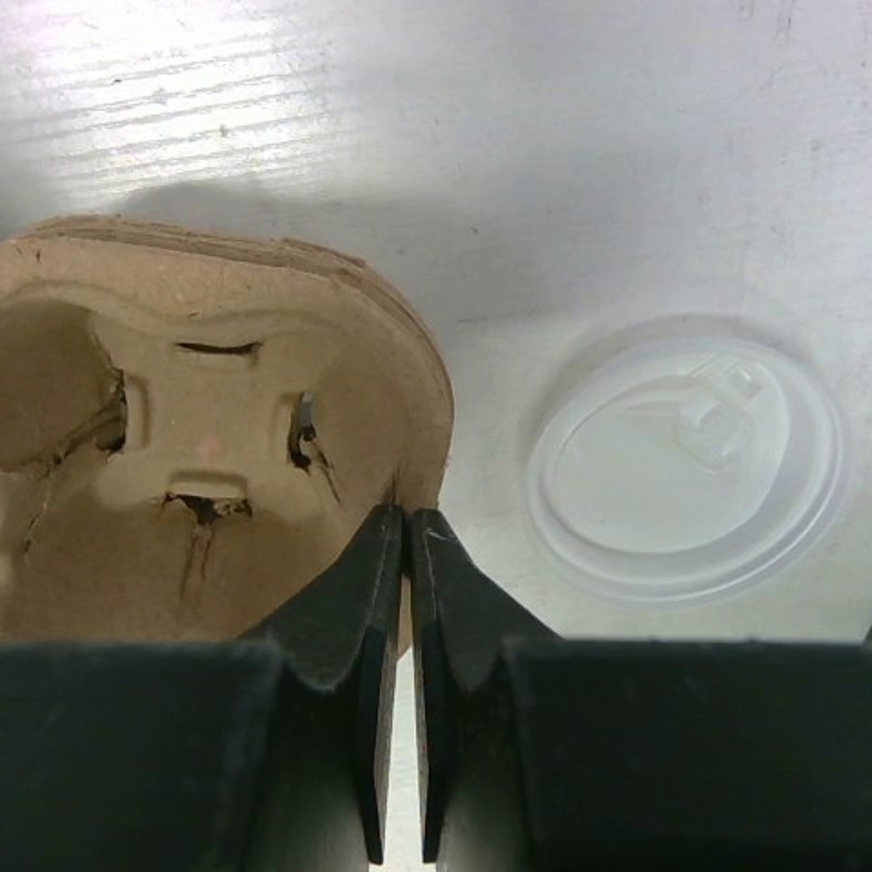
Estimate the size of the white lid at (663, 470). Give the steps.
Physical size ≈ 10.2 cm
Opposite edges: (527, 470), (845, 470)
Size in the image = 845 - 527 = 318 px
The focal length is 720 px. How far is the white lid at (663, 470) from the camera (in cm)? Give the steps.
Distance = focal length · physical size / size in the image = 720 · 10.2 / 318 = 23.1 cm
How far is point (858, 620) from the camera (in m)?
0.255
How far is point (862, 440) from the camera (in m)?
0.220
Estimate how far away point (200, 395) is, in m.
0.171
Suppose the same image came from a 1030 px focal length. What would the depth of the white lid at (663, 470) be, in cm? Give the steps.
Distance = focal length · physical size / size in the image = 1030 · 10.2 / 318 = 33.0 cm
